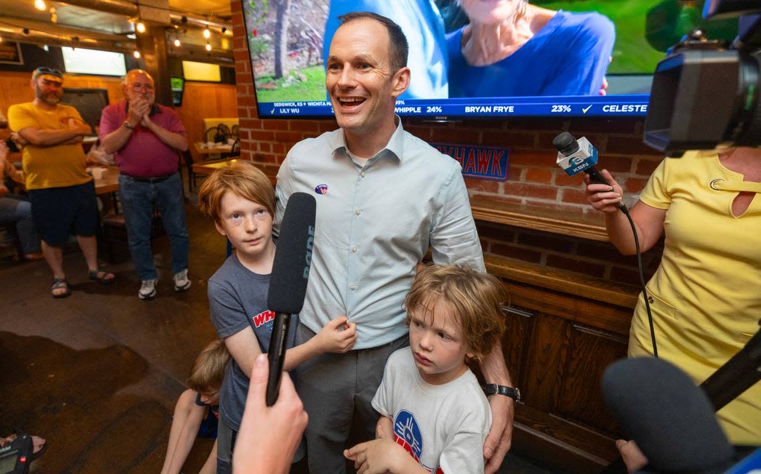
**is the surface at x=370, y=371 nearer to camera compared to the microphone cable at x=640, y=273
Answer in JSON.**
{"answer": false}

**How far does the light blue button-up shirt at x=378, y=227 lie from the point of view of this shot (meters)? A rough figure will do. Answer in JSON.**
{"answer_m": 1.12}

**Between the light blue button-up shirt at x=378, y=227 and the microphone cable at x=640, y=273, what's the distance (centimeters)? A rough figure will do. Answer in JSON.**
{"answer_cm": 58}

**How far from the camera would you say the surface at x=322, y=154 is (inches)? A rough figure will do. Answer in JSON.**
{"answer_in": 47}

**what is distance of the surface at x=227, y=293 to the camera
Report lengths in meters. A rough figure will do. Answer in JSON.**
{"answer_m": 1.19}

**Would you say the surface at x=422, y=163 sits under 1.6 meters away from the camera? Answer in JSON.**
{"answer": true}

